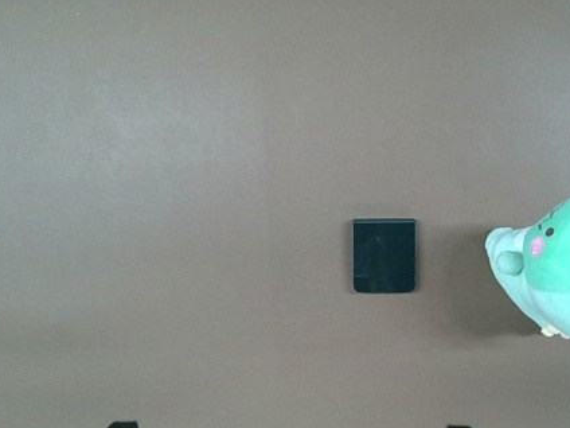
Which of the spot at (460,65) and the spot at (30,304) is at the greater distance from the camera?
(A) the spot at (460,65) (B) the spot at (30,304)
=> B
The spot at (136,16) and the spot at (530,268): which of them is farther from the lens?
(A) the spot at (136,16) (B) the spot at (530,268)
=> A
Say whether the spot at (541,46) is located less than 42 cm from the camera that shot this.
(A) No (B) Yes
=> A
What distance is the spot at (248,97) from the camera at?
(A) 61.7 cm (B) 38.4 cm
=> A
Depth reading at the spot at (261,97)?
(A) 114.4 cm (B) 33.0 cm (C) 61.5 cm (D) 17.7 cm
=> C
